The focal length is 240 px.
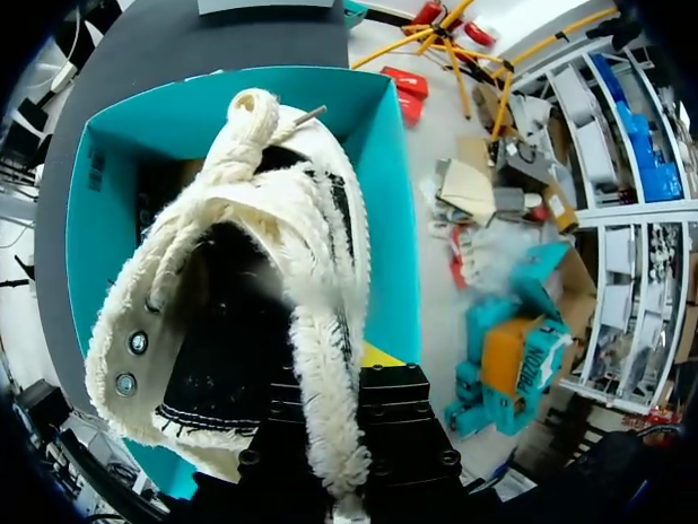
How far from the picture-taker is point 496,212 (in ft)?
3.827

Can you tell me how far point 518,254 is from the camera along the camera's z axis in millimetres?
1145

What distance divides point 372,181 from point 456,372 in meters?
1.443

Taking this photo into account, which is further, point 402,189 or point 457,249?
point 457,249

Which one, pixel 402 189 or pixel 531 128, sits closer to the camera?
pixel 402 189

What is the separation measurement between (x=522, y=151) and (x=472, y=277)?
806 mm

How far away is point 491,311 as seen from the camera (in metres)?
1.088

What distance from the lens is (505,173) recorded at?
1.074 metres

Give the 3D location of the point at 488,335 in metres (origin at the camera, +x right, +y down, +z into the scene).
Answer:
(0.732, 0.394, 1.062)

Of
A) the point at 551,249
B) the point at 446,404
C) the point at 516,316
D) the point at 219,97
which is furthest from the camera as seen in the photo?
the point at 446,404

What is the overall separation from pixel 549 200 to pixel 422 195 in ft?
2.828

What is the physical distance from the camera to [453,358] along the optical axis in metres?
1.219

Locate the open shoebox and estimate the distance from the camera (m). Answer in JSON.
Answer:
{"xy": [385, 158], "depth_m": 0.177}

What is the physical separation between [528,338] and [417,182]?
93.7cm

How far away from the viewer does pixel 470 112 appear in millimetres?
1286

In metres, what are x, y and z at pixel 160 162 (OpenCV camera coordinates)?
(-0.241, -0.126, 0.214)

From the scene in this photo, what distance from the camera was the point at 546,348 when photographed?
0.700 meters

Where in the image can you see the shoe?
(273, 271)

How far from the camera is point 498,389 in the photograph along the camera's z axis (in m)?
0.961
